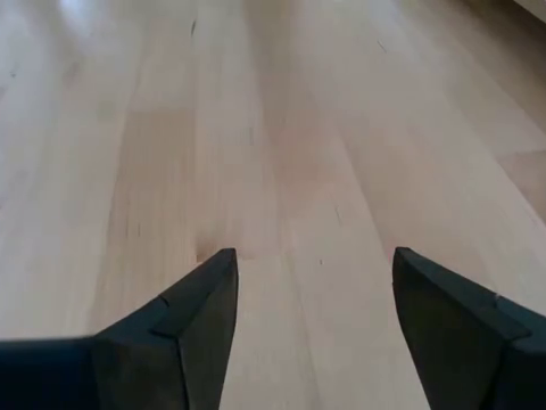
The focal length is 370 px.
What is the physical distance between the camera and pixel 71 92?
0.27 m

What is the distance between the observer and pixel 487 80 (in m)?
0.29

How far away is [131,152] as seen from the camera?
0.23m

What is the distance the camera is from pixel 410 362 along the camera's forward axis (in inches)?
5.95

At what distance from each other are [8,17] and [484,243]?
439 mm

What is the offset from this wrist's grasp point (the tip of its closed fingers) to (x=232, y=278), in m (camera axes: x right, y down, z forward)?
(-0.023, -0.001, -0.019)

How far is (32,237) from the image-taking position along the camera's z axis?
19.1 centimetres

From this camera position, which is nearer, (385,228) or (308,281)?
(308,281)

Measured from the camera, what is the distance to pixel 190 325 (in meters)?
0.06

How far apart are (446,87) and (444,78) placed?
1.3 cm

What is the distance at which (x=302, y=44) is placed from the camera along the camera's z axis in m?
0.32

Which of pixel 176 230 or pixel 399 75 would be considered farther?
pixel 399 75

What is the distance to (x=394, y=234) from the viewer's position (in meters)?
0.19

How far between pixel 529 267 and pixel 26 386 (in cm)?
21.0

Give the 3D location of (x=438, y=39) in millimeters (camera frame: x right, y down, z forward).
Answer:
(150, -150, 330)

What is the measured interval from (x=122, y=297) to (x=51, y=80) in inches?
8.03

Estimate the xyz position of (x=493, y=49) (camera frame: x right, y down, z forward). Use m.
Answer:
(0.195, -0.137, 0.321)

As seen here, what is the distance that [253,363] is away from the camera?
151 mm

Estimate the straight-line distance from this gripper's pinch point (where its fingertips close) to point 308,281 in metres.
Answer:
0.07

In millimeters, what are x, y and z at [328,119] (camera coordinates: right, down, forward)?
(38, -59, 255)

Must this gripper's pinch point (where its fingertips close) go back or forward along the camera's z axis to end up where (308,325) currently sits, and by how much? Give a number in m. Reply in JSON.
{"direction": "forward", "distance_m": 0.053}

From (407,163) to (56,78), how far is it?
26.6 cm

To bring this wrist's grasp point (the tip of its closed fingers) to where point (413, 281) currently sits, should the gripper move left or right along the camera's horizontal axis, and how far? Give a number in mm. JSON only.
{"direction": "right", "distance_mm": 22}

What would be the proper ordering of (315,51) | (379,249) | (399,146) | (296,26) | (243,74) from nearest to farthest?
1. (379,249)
2. (399,146)
3. (243,74)
4. (315,51)
5. (296,26)

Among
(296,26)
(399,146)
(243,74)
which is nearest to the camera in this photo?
(399,146)

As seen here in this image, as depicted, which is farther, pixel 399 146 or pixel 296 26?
pixel 296 26
